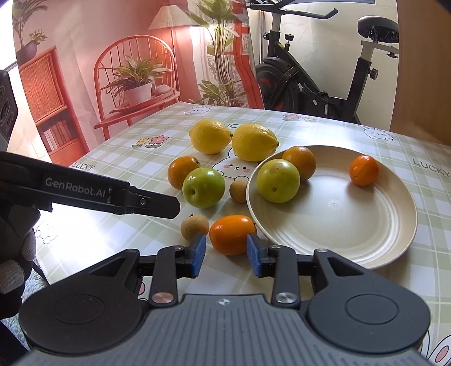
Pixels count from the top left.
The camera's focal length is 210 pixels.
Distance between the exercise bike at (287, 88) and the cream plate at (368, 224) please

The cream plate at (368, 224) lies at a distance from the exercise bike at (287, 88) of about 1.081 m.

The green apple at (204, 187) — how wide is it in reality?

The physical width of the green apple at (204, 187) comes out to 0.042 m.

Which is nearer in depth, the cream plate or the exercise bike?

The cream plate and the exercise bike differ in depth, and the closer of them is the cream plate.

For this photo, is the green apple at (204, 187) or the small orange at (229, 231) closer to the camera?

Out of the green apple at (204, 187) and the small orange at (229, 231), closest to the camera is the small orange.

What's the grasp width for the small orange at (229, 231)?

Side to side, the width of the small orange at (229, 231) is about 0.035 m.

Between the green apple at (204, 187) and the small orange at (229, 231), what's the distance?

The straight-line distance between the green apple at (204, 187) and the small orange at (229, 231) is 0.075 m.

